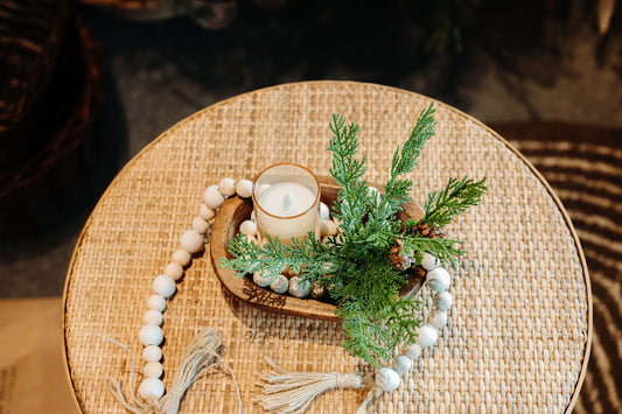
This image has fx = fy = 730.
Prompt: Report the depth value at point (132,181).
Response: 93.2 centimeters

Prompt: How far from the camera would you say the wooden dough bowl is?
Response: 80.3 centimeters

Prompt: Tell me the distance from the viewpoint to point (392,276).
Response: 75.3 centimeters

